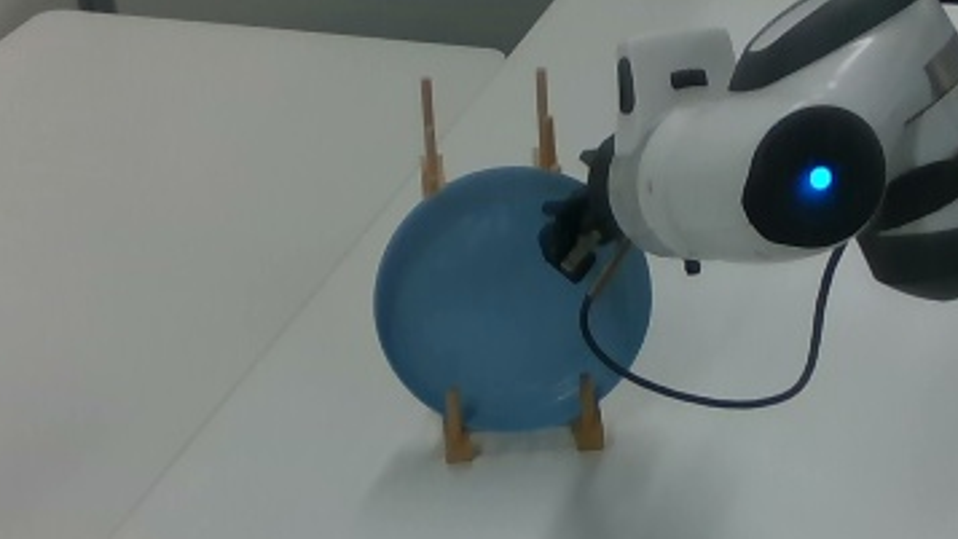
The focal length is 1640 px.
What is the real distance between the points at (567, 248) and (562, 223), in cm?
4.2
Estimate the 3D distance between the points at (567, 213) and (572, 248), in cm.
4.5
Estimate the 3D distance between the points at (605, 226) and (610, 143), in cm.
5.0
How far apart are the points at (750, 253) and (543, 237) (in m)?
0.264
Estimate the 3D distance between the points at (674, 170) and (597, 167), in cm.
13.8
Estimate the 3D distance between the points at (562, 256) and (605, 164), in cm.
8.0
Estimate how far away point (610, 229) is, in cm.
99.1
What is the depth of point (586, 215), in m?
1.025
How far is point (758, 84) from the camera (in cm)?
84.0
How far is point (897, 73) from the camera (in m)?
0.815
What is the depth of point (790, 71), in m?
0.826
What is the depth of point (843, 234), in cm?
79.9
